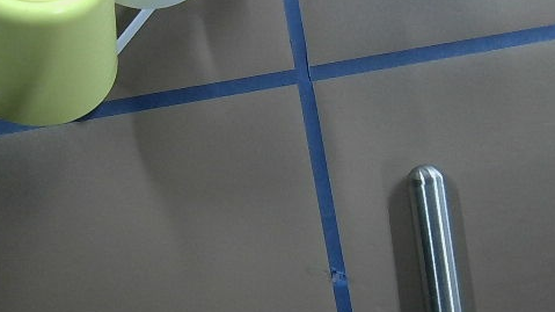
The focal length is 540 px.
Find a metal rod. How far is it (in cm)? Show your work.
Pixel: (431, 211)
Opposite edges: (430, 305), (460, 300)
Span in pixels = √((460 − 430)² + (305 − 300)²) = 30 px
Physical span ≈ 1.9 cm
Distance from the camera = focal length × physical span ÷ span in pixels = 540 × 1.9 ÷ 30 = 34.2 cm
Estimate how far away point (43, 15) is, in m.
0.194
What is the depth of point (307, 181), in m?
0.350
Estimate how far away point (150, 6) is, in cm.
26.3
